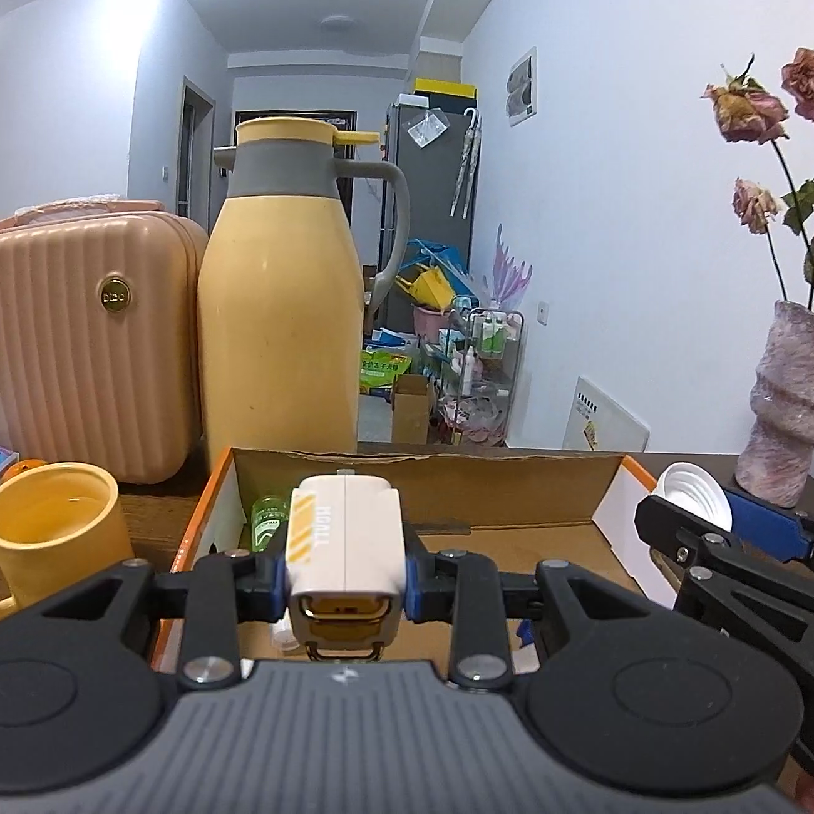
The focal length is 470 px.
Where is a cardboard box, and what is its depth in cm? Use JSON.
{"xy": [531, 510], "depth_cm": 36.4}
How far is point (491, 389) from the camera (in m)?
2.001
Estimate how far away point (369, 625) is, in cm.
11.5
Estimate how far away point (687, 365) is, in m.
0.852
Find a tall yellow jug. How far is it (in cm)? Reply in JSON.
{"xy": [280, 278], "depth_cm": 32.5}
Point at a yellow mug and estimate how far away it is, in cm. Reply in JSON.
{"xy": [54, 524], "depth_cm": 27.8}
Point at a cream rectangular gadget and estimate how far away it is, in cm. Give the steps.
Location: (343, 532)
Edge pixels: (286, 566), (404, 566)
Span in pixels = 404 - 286 = 118 px
True span: about 3.0 cm
Depth = focal length * true span / span in pixels = 470 * 3.0 / 118 = 11.9 cm
